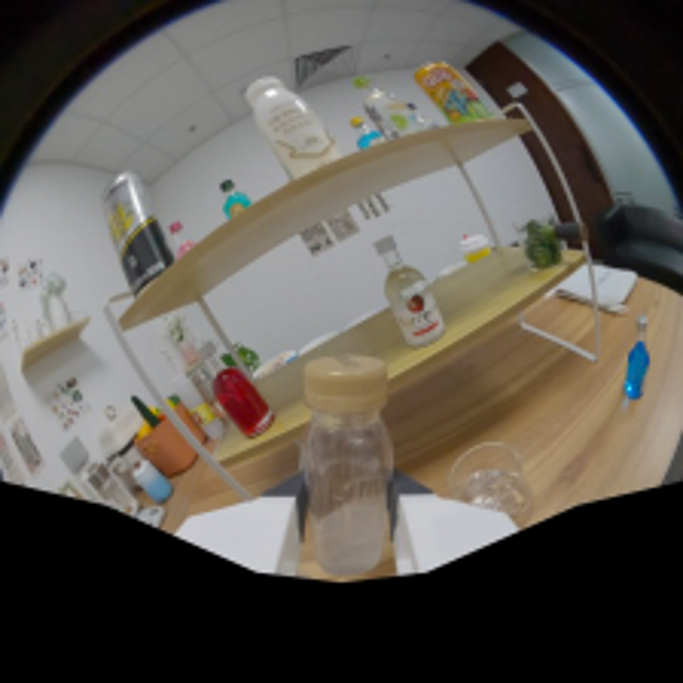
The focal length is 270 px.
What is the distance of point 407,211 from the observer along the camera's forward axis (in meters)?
1.867

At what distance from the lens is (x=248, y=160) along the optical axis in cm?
164.4

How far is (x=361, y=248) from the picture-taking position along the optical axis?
193.0 centimetres

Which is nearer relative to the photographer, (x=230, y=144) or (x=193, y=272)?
(x=193, y=272)

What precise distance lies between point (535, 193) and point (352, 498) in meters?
3.119

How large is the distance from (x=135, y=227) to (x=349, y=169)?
0.195 metres

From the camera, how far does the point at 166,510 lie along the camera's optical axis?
440 mm

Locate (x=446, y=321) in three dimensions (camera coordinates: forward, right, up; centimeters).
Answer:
(25.0, 10.4, 2.2)

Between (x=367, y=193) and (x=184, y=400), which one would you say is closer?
(x=367, y=193)

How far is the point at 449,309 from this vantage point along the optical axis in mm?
270

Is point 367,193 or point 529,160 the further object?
point 529,160

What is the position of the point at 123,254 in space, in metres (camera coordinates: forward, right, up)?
(0.171, -0.201, 0.082)

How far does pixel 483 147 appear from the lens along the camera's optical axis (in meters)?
0.231

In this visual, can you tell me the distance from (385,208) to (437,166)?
1.754 m

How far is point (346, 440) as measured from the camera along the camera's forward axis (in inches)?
3.80

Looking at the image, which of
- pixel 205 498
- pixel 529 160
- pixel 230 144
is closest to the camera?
pixel 205 498

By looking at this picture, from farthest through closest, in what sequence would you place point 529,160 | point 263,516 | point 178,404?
point 529,160, point 178,404, point 263,516

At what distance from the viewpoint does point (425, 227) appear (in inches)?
75.18

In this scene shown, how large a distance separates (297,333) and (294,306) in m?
0.220

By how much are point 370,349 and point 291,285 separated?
179.0cm

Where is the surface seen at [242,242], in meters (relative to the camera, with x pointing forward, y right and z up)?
(0.214, -0.088, 0.090)

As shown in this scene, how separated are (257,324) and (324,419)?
2.050 metres

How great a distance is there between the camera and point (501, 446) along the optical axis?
0.596 ft
